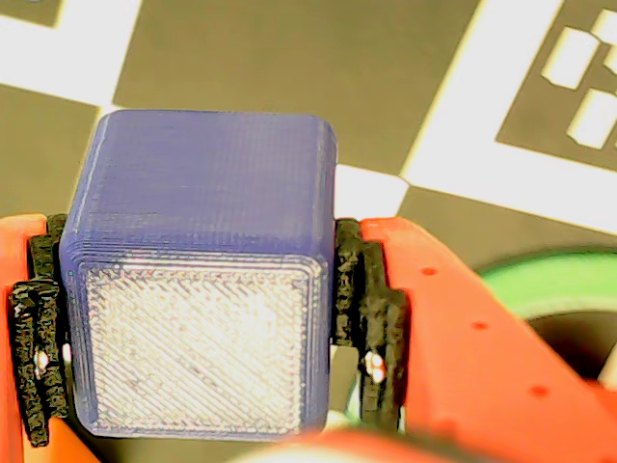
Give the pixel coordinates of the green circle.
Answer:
[540, 280]

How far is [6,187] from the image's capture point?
0.192m

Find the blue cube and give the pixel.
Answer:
[202,193]
